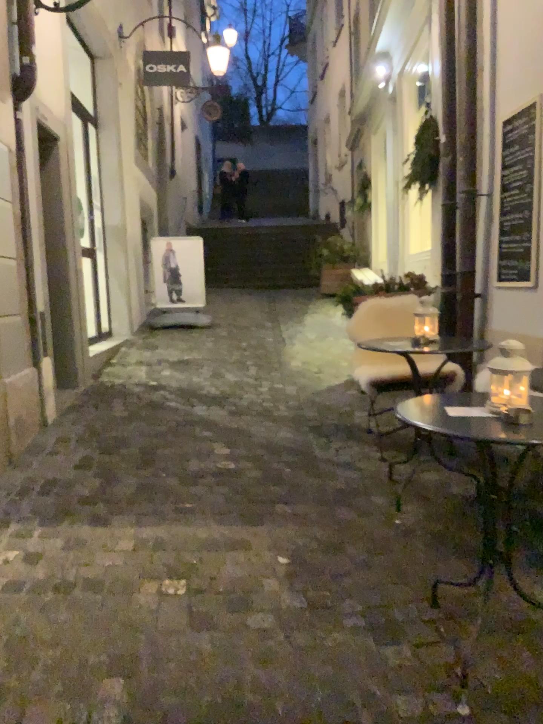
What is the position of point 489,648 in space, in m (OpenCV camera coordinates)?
(0.67, 0.90, 1.85)

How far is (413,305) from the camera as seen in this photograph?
354 centimetres

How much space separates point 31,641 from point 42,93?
12.0ft

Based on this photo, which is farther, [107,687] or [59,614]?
[59,614]

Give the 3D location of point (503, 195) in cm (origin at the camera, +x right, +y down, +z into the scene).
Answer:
(134, -91, 348)

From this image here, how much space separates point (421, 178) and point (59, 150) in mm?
2803

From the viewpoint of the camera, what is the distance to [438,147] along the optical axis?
4230mm

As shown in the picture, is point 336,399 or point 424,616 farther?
point 336,399

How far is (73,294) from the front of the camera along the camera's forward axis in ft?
15.5

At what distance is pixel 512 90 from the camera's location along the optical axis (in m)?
3.37

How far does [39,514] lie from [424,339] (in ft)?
6.56

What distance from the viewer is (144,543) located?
247 centimetres

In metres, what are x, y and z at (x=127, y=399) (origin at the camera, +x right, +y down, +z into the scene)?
(-1.06, 0.33, 4.48)

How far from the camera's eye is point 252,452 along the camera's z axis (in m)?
3.49

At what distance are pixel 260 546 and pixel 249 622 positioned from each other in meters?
0.49

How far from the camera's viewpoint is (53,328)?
4594mm

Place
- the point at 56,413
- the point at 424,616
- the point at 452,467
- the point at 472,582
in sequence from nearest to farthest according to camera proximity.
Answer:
the point at 424,616, the point at 472,582, the point at 452,467, the point at 56,413

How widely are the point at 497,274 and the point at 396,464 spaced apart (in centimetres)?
132

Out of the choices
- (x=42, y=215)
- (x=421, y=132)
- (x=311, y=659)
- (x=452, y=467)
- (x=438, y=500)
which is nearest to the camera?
(x=311, y=659)

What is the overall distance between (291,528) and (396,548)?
455mm

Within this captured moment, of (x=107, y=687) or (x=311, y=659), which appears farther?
(x=311, y=659)

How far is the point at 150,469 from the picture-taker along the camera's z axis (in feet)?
10.5

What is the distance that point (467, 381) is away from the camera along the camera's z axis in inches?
109
